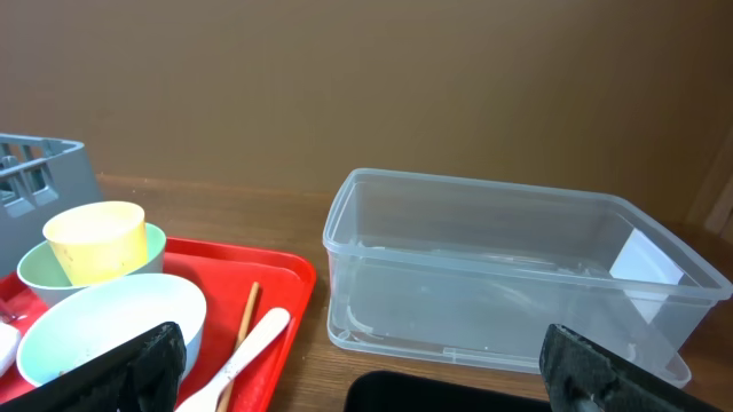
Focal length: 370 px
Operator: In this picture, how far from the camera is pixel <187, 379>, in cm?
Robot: 28.8 cm.
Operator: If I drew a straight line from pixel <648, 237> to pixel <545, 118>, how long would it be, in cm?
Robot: 24.3 cm.
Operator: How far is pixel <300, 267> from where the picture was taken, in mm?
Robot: 414 mm.
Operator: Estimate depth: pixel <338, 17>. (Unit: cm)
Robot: 51.4 cm.
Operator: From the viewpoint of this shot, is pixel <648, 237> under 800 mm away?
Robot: Yes.
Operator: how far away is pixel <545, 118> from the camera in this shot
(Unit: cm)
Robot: 54.7 cm.
